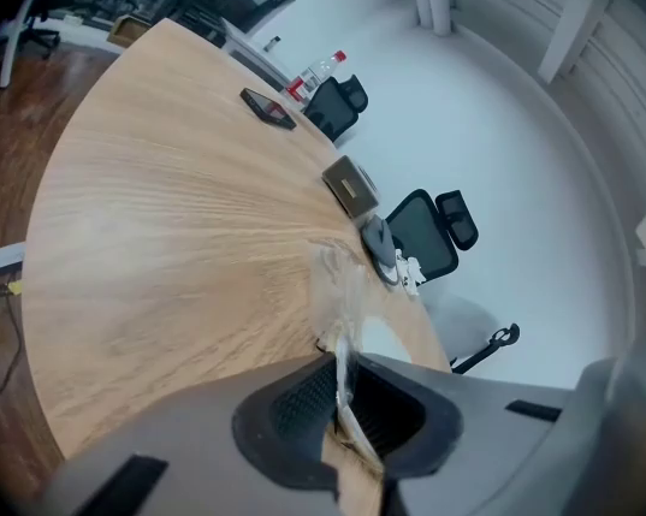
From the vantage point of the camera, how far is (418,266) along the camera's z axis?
0.538m

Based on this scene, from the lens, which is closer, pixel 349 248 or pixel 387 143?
pixel 349 248

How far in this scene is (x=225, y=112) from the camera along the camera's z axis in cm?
18.7

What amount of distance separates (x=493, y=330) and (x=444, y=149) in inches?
61.11

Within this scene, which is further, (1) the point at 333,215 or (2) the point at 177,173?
(1) the point at 333,215

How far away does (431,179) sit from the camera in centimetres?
126.7

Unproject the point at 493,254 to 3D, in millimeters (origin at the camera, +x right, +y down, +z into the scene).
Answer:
(1305, -42, 1064)

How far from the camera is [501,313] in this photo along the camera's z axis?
1039mm

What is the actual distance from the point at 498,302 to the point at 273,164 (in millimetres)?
1735

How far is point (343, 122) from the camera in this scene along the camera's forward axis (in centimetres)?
134.5

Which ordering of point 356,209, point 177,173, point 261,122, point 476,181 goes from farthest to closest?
1. point 476,181
2. point 356,209
3. point 261,122
4. point 177,173

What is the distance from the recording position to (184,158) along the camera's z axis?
0.113m

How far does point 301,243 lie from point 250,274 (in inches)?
3.06

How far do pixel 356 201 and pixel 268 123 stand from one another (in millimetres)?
222

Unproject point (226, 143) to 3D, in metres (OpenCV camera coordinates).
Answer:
(-0.101, -0.119, 0.163)

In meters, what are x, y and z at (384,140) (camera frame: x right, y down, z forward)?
(0.529, -1.061, 1.416)

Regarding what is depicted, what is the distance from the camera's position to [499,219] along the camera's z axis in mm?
1023

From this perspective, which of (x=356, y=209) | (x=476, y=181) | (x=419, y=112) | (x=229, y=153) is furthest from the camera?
(x=419, y=112)

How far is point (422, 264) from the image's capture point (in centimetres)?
96.3

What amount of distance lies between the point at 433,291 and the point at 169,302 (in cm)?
158.5

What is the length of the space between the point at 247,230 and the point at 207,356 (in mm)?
93

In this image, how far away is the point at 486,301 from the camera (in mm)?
1100

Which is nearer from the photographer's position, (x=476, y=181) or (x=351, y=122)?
(x=476, y=181)
